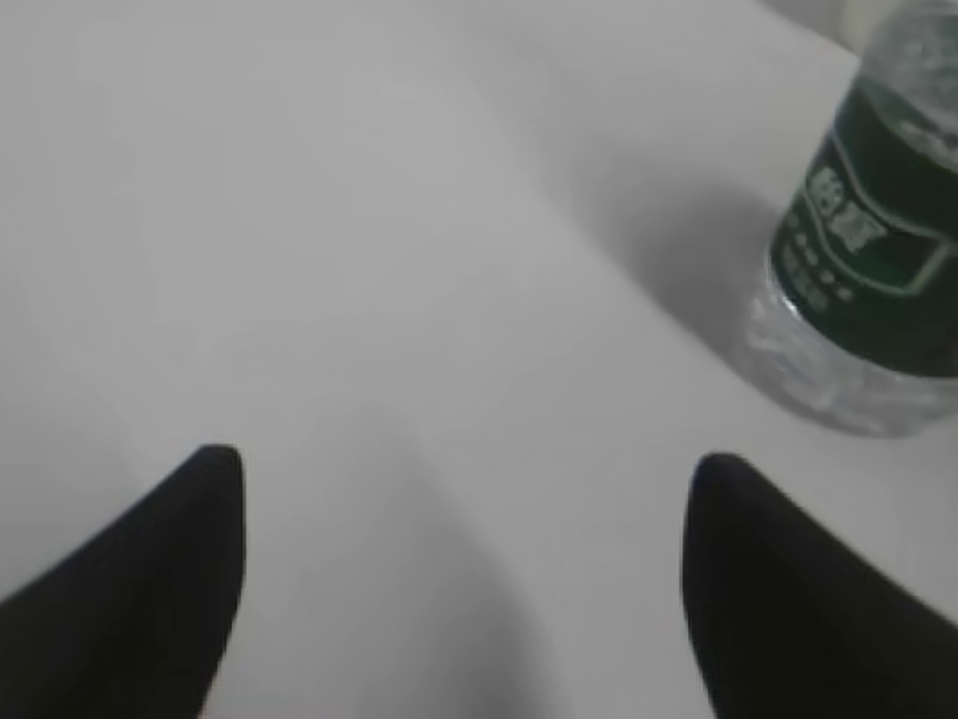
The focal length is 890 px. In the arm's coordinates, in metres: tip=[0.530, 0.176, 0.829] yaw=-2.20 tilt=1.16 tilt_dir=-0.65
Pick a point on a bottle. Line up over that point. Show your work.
Bottle: pixel (911, 249)
Spot straight below the gripper: (453, 694)
Error right in the image ≈ 0.084 m
Error up in the image ≈ 0.063 m
Image right, in the arm's axes = (cos(yaw), sin(yaw)) = (cos(-2.20), sin(-2.20)) = (-0.589, -0.808)
Image up, in the arm's axes = (-sin(yaw), cos(yaw)) = (0.808, -0.589)
Move = error right · image right + error up · image up = 0.084 · (-0.589, -0.808) + 0.063 · (0.808, -0.589) = (0.001, -0.105) m
Target = tip + move = (0.530, 0.176) + (0.001, -0.105) = (0.531, 0.071) m
Length of the move = √(0.001² + (-0.105)²) = 0.105 m
Lined up to begin with (within 0.02 m)? 0.105 ≥ 0.02, so no
